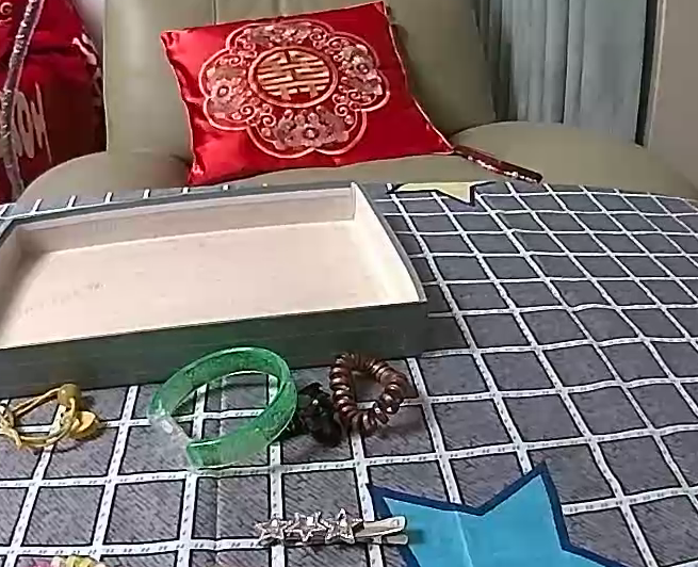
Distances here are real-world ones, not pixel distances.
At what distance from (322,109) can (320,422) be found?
2.645 ft

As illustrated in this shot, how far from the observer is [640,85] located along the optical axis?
111.8 cm

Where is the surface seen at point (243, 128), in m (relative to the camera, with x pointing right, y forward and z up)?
(-0.162, 1.008, 0.247)

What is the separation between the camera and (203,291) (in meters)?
0.440

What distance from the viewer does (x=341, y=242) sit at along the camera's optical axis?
512mm

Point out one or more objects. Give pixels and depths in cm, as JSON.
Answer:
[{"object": "grey tray", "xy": [172, 343], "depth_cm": 33.9}, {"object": "checked worktop", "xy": [697, 417], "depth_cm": 32.7}]

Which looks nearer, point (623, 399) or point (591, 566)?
point (591, 566)

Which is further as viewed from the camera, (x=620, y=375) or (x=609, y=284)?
(x=609, y=284)

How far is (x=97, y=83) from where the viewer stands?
4.960 feet

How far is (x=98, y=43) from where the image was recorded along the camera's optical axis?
1584 millimetres

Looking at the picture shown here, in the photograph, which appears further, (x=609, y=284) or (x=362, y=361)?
(x=609, y=284)

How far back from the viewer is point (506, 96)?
1416 mm

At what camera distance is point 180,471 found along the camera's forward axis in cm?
28.9

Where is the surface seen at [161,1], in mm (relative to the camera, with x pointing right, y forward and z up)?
(-358, 1192, 576)

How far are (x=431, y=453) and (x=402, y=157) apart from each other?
775 mm

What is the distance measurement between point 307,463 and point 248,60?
2.993 feet

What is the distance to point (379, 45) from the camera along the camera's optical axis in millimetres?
1147

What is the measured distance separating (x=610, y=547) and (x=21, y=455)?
0.287m
